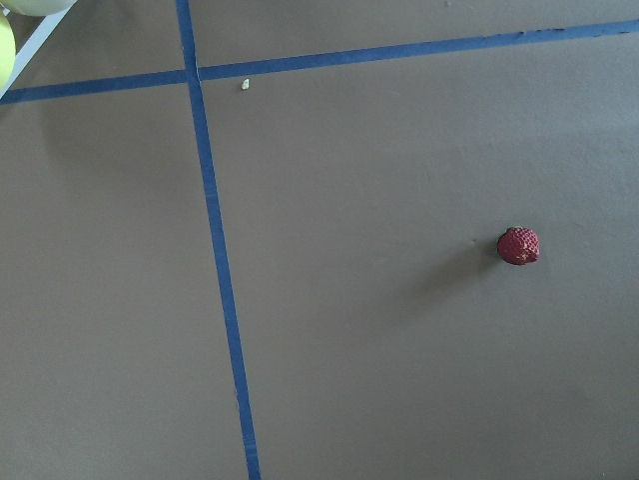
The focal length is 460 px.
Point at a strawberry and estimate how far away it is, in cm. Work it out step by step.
Pixel: (517, 245)
Edges: (518, 227), (518, 264)
Size in the image = 264 - 227 = 37 px
True size ≈ 2.9 cm
Depth = focal length × true size / size in the image = 460 × 2.9 / 37 = 36.1 cm
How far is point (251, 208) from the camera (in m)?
0.366
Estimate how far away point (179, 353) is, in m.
0.370
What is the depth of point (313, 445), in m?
0.384
